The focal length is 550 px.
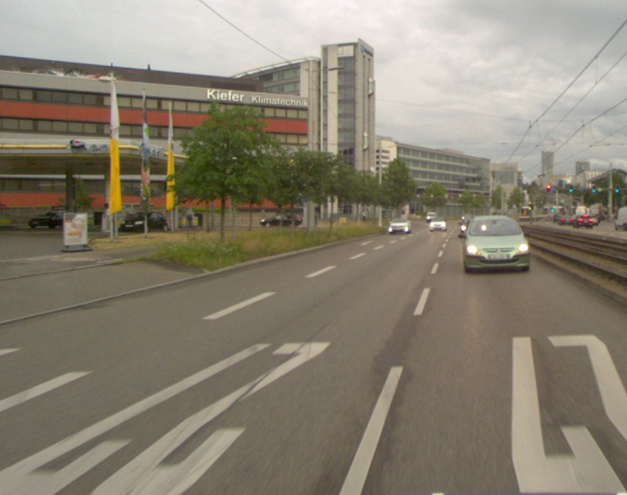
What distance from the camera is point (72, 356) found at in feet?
26.6

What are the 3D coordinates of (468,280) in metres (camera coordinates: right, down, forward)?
(3.95, 0.84, 13.23)

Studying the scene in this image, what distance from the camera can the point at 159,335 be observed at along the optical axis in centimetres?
917

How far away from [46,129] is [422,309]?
83.1 m

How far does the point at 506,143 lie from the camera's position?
3091cm

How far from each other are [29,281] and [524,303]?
40.3 ft

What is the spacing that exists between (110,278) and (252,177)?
261 inches

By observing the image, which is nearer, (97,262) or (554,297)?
(554,297)

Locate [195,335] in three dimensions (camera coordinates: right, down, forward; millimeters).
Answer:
(-1571, 1284, 8800)

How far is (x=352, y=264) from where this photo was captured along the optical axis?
19.6 metres

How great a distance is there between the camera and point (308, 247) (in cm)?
2798

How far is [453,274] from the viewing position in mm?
14697

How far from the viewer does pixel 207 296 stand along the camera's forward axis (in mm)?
13322

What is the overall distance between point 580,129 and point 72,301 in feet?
94.6

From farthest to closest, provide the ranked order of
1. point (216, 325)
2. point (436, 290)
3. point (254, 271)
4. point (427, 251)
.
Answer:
1. point (427, 251)
2. point (254, 271)
3. point (436, 290)
4. point (216, 325)

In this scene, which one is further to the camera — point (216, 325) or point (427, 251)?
point (427, 251)

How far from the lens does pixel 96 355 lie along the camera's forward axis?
8009mm

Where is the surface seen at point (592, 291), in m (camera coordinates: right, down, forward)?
(5.41, 0.87, 9.69)

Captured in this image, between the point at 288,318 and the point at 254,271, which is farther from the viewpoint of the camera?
the point at 254,271

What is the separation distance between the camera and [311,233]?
33403mm

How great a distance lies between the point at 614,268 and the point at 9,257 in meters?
20.7

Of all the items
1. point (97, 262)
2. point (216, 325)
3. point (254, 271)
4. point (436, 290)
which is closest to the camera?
point (216, 325)

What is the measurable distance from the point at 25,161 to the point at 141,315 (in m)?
36.0
